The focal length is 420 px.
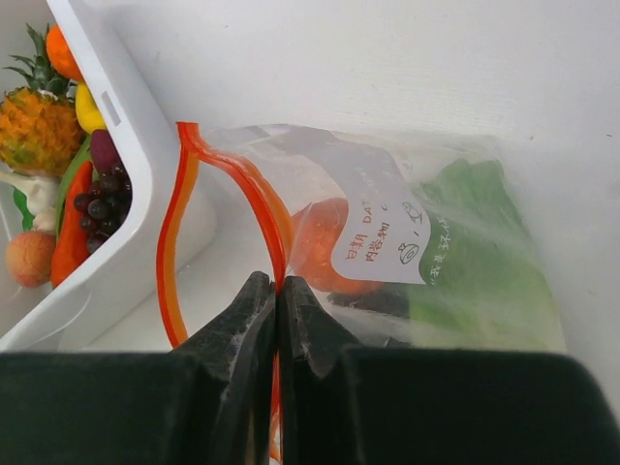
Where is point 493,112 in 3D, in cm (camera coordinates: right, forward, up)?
(15.5, 36.2, 10.2)

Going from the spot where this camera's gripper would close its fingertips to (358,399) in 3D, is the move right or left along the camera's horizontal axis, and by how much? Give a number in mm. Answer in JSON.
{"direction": "right", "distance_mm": 16}

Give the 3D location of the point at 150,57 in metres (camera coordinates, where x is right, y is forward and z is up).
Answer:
(-0.206, 0.524, 0.226)

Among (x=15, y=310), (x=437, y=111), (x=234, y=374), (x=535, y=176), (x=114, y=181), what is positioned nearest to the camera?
(x=234, y=374)

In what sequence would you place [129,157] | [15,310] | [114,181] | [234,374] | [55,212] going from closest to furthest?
[234,374]
[129,157]
[114,181]
[15,310]
[55,212]

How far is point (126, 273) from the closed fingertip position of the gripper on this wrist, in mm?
263

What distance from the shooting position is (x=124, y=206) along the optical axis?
0.417m

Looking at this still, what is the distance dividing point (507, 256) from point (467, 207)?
4.8 cm

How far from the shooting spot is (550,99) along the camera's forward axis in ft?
1.138

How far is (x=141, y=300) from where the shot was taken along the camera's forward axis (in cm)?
47.1

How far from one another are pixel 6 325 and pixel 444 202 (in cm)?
48.4

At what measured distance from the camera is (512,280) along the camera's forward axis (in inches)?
12.95

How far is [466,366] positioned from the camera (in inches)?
1.36

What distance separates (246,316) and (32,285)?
489 mm

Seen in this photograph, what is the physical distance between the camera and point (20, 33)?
1.681 ft

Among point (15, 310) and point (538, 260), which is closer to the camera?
point (538, 260)

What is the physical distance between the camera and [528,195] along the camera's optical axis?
1.127 feet

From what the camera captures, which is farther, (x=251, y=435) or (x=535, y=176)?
(x=535, y=176)

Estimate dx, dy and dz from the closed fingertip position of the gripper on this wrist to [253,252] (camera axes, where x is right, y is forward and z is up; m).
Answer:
(-0.047, 0.280, -0.003)

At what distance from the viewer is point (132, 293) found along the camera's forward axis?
1.383 ft

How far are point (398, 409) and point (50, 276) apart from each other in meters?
0.511

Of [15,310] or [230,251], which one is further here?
[15,310]

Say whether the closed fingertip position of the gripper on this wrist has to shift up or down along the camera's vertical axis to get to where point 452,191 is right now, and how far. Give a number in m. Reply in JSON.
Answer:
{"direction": "up", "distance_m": 0.052}

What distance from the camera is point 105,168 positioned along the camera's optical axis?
1.436ft

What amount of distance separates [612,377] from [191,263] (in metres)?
0.383

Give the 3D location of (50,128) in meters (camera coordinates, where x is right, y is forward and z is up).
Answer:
(-0.313, 0.481, 0.126)
